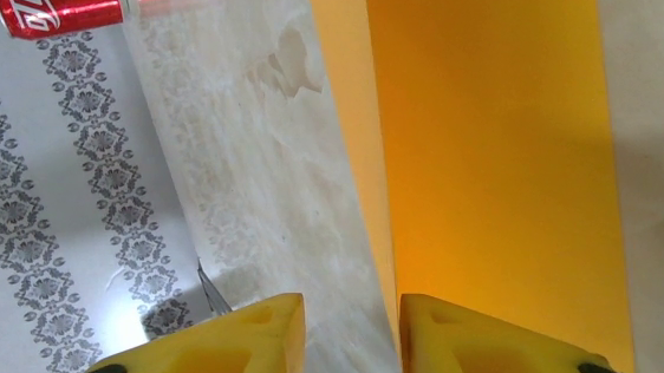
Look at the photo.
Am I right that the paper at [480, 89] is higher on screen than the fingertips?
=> Yes
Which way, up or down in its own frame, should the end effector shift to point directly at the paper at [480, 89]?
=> Up
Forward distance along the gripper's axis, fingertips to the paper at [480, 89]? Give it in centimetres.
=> Around 2.7 cm
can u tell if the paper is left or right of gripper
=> Right
